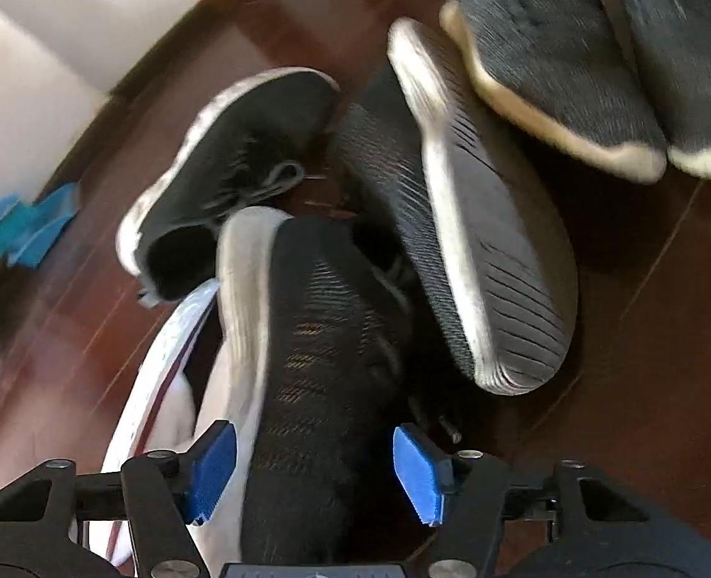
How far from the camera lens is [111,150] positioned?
1005mm

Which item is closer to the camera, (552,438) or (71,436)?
(552,438)

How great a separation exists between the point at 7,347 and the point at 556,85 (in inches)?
42.17

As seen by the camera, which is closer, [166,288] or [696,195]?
[696,195]

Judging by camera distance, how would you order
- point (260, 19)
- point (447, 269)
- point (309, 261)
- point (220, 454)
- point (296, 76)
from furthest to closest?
point (260, 19), point (296, 76), point (309, 261), point (447, 269), point (220, 454)

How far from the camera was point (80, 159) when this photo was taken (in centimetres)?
107.2

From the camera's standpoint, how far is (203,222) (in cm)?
38.1

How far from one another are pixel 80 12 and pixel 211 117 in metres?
1.035

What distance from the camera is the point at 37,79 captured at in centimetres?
91.5

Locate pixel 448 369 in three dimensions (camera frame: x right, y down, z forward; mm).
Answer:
(38, 32, 185)

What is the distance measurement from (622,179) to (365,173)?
15.1 centimetres

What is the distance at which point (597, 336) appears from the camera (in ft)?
0.683

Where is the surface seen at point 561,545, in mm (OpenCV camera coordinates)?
(34, 40, 62)

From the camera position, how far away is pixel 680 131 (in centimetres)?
19.6

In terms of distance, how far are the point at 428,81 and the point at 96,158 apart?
3.737 feet

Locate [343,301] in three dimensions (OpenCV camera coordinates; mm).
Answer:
(-5, 5, 194)

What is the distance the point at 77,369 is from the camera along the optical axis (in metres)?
0.522

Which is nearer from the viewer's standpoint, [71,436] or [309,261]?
[309,261]

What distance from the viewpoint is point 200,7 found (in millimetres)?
1139

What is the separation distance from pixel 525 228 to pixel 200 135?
0.304 m

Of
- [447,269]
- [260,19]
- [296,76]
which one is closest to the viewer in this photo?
[447,269]

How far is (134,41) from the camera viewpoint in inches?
42.85

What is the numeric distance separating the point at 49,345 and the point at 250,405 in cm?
62.8
